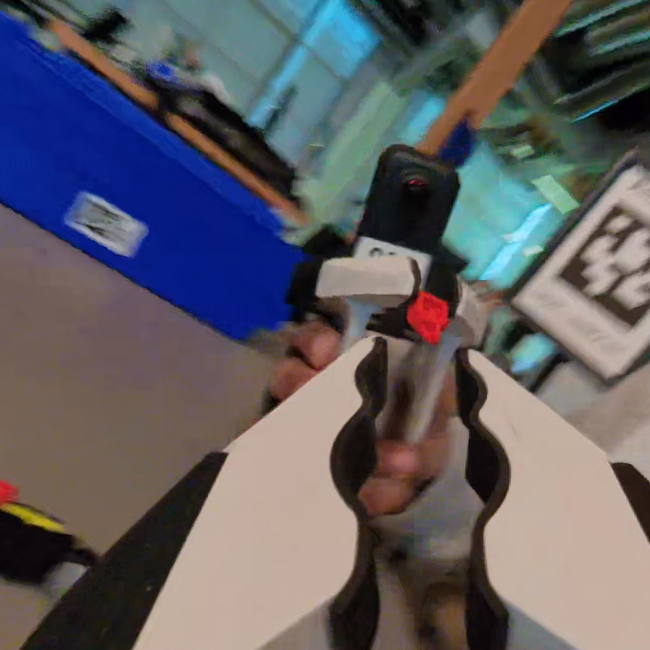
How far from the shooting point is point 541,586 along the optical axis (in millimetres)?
64

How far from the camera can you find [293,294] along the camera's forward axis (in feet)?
0.802

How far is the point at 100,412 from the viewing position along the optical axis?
0.293 m

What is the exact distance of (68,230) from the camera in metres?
0.480

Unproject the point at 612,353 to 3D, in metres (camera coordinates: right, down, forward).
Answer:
(0.426, 0.044, 0.744)

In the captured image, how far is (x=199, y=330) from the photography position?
0.493 meters

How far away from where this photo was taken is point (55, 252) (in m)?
0.452

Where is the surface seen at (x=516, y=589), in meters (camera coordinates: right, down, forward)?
(0.025, 0.035, 0.064)

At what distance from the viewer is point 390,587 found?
0.300 metres

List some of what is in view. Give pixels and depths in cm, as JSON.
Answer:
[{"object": "framed black-and-white marker board", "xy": [629, 273], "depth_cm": 76.4}, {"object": "blue bin", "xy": [81, 152], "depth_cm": 45.9}]

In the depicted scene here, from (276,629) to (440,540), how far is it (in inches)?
11.99

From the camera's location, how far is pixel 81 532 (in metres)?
0.213
